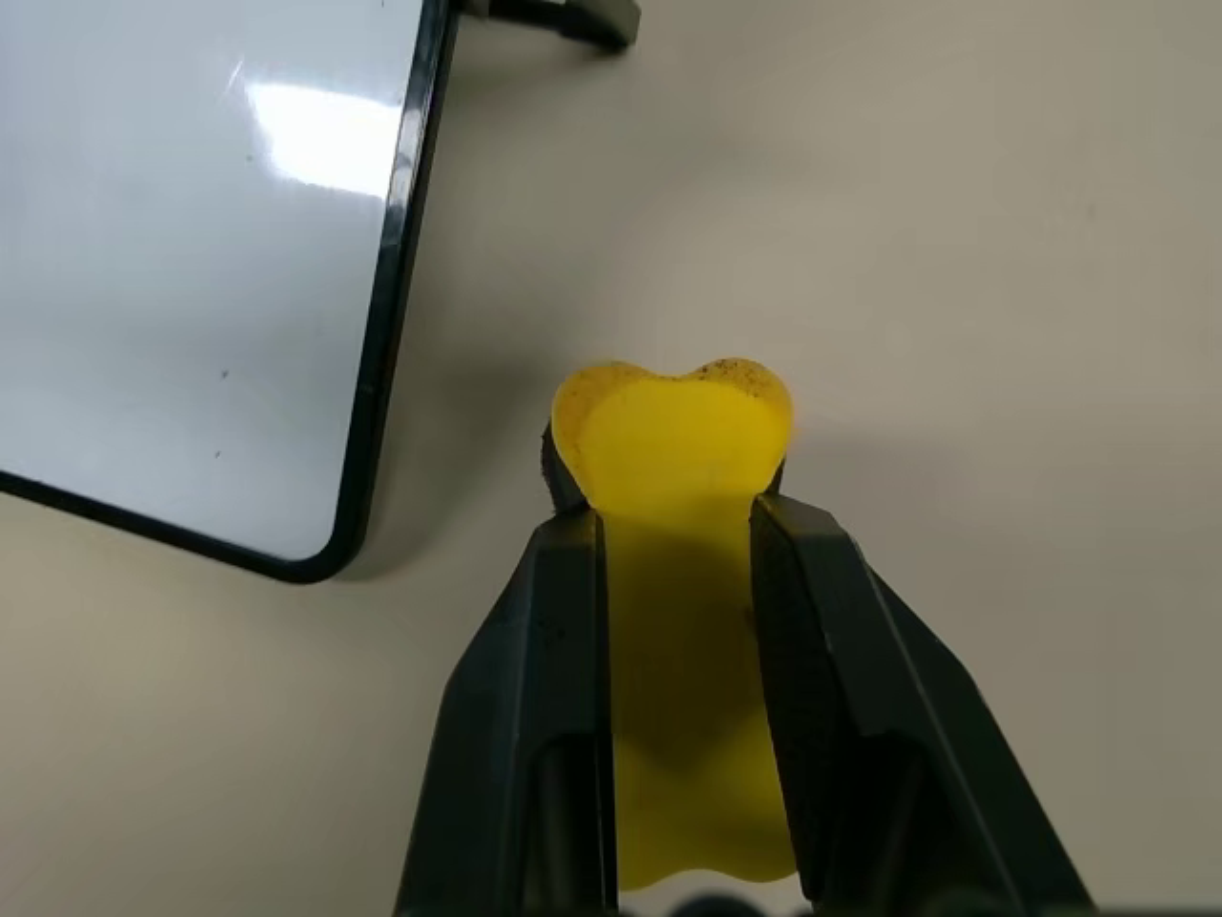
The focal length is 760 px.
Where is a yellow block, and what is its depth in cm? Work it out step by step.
Location: (673, 457)
Edge pixels: (670, 377), (687, 867)
Span in the image = sqrt((687 - 670)^2 + (867 - 377)^2) = 490 px
Real span: about 6.0 cm
Depth = focal length * real span / span in the image = 760 * 6.0 / 490 = 9.3 cm
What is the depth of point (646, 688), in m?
0.09
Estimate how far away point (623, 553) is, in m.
0.09
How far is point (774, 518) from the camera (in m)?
0.09
